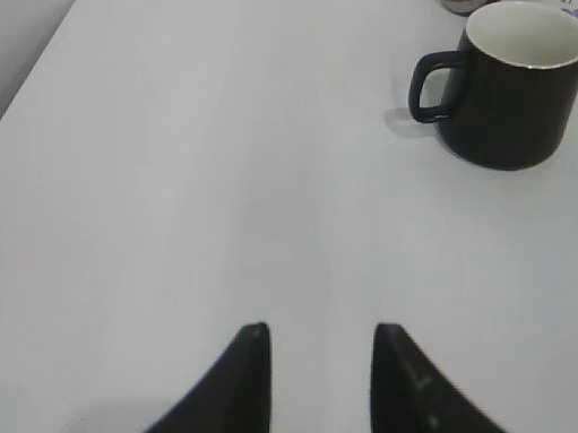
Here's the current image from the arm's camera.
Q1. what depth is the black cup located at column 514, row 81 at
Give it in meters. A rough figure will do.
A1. 0.35 m

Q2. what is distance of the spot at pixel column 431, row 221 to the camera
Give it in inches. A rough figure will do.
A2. 14 in

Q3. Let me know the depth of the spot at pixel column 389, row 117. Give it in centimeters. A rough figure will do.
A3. 44 cm

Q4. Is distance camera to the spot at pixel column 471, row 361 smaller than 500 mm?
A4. Yes

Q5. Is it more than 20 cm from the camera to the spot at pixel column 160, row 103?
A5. Yes

